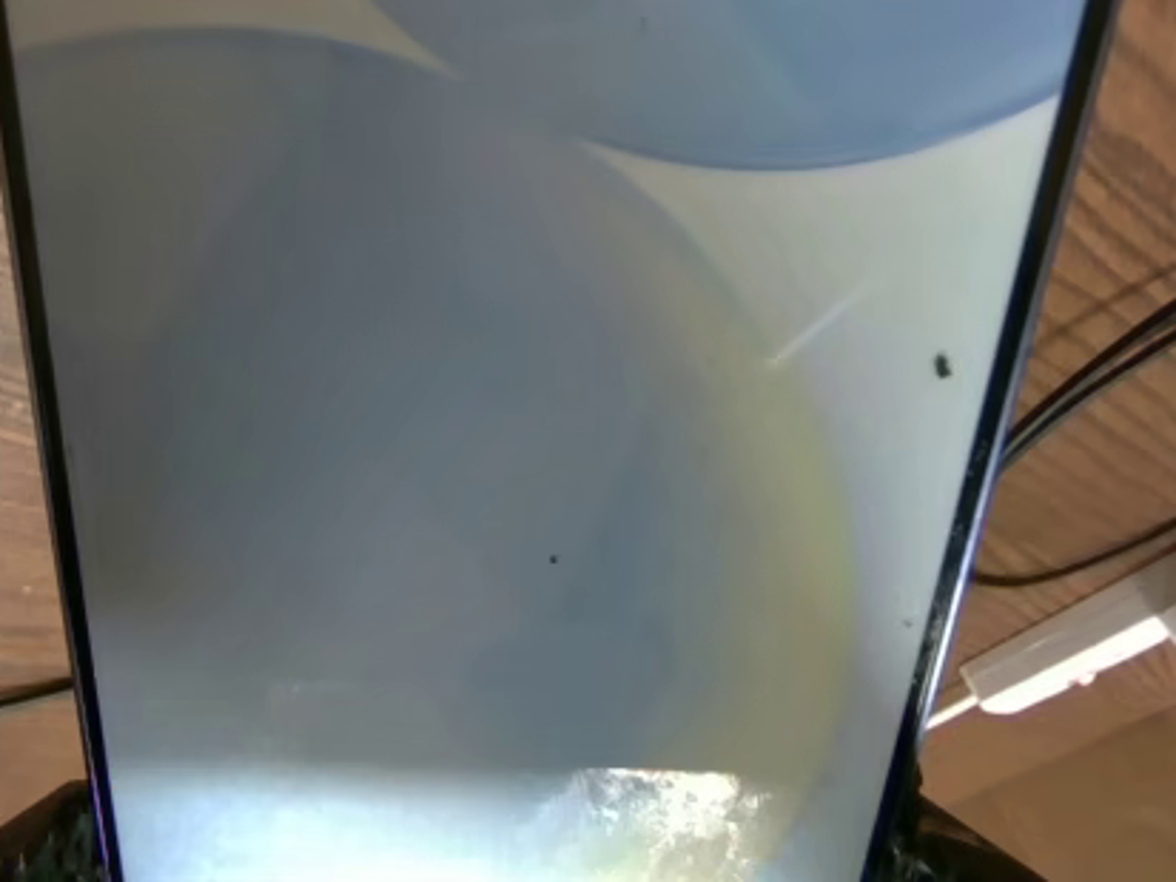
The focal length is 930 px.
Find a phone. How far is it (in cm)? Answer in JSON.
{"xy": [533, 280], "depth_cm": 6.8}
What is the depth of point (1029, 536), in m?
0.394
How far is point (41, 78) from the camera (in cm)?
6.3
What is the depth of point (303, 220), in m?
0.067
